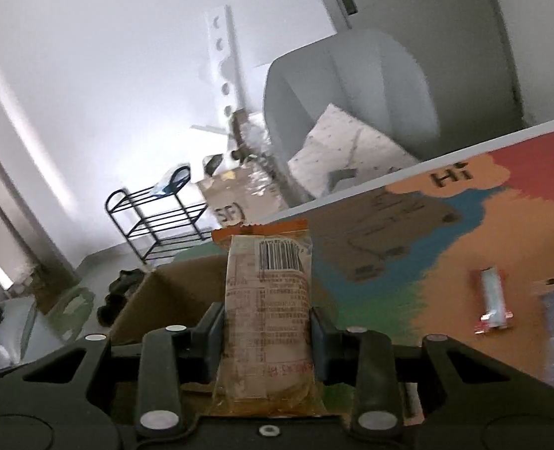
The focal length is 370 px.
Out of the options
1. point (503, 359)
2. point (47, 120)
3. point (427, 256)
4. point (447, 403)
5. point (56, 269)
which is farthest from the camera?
point (56, 269)

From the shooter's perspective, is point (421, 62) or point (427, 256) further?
point (421, 62)

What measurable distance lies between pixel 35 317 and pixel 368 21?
2.067 m

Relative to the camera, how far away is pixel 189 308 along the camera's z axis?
0.355 metres

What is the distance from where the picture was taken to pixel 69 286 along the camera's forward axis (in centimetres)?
254.6

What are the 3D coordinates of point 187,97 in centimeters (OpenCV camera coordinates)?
(-48.6, -69.6, 191.7)

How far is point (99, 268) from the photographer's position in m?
2.586

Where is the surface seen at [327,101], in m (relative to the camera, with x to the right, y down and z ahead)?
(0.145, -0.355, 1.031)

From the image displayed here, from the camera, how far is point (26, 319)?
4.201 feet

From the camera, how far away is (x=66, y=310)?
220.8cm

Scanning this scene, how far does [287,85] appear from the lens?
1.032 metres

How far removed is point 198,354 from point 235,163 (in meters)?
1.802

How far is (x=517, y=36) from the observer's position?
1.365 meters

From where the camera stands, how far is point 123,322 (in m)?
0.293

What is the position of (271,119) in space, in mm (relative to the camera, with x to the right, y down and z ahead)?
(-14, -297, 1021)

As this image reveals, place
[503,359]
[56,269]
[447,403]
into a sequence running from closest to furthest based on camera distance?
[447,403] → [503,359] → [56,269]

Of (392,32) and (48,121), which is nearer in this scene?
(392,32)

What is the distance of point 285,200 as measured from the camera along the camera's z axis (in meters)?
1.865

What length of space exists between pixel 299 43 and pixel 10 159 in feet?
7.013

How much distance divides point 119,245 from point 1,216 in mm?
1000

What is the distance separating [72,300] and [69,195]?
75.6cm

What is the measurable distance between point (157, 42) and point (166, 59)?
11.7 centimetres

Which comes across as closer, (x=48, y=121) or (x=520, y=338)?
(x=520, y=338)
